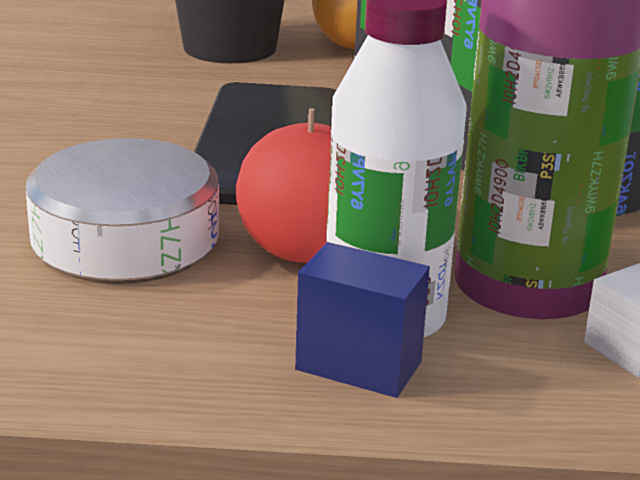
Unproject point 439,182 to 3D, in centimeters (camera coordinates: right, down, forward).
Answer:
(4.5, -2.2, 46.2)

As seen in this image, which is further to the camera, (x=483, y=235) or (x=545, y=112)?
(x=483, y=235)

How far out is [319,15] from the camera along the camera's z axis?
0.78 m

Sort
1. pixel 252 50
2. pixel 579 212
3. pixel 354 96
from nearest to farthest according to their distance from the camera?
pixel 354 96 → pixel 579 212 → pixel 252 50

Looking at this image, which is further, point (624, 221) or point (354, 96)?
point (624, 221)

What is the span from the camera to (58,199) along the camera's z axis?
20.31 inches

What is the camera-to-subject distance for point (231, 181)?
0.60m

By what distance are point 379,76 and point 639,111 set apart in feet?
0.59

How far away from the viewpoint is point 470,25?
0.61 metres

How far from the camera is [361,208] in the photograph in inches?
18.35

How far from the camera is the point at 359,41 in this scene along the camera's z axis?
707 millimetres

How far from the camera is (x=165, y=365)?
47.1 centimetres

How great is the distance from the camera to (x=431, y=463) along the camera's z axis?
16.85 inches

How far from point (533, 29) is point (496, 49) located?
20 millimetres

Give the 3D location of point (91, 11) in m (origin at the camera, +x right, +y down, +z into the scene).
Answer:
(-0.161, -0.161, 0.856)

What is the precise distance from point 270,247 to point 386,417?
114 mm

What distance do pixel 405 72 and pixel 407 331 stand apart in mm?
95

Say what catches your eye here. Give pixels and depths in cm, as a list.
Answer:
- can (123, 210): 50.9 cm
